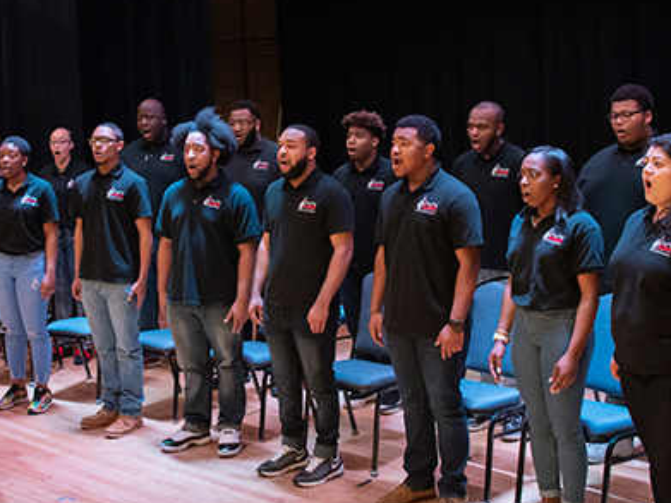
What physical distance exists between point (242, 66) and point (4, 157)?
4.52 metres

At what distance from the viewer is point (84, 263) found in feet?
18.3

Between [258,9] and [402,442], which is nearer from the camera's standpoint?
[402,442]

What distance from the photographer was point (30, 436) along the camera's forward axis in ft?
18.2

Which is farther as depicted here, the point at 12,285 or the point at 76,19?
the point at 76,19

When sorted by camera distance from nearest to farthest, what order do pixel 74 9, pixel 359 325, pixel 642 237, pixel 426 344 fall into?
pixel 642 237 → pixel 426 344 → pixel 359 325 → pixel 74 9

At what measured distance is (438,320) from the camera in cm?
428

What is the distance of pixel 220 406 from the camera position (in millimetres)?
5333

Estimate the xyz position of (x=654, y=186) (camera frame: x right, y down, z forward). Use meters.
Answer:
(1.03, -0.22, 3.57)

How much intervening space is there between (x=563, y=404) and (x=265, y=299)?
4.94 feet

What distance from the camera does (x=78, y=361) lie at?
7.10 m

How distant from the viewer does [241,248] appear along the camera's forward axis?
5029mm

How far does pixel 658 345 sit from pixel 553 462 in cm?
86

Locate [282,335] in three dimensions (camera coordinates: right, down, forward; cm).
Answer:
(-25, 38, 488)

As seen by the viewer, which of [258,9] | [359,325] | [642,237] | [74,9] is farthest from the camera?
[258,9]

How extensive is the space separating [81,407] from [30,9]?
3.21 m

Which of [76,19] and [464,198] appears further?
[76,19]

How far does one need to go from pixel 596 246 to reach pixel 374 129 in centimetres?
166

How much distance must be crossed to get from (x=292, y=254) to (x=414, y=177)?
69 cm

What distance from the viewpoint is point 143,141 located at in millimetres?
6864

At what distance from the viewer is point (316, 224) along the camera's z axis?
15.3ft

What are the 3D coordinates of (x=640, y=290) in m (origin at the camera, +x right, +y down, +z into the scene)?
(0.99, 0.12, 3.60)

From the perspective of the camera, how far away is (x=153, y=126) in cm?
678
